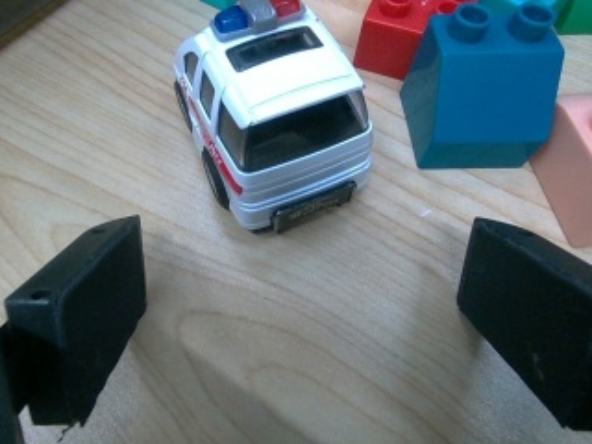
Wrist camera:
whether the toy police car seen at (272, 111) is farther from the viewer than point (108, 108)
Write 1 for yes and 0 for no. 0
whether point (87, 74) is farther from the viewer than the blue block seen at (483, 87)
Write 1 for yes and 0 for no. 1
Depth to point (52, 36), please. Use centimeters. Roughly 14.2 cm
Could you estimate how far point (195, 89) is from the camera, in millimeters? Roughly 93 mm
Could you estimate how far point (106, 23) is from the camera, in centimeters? Roughly 14.7 cm
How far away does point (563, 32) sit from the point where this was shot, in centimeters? Roughly 15.6 cm
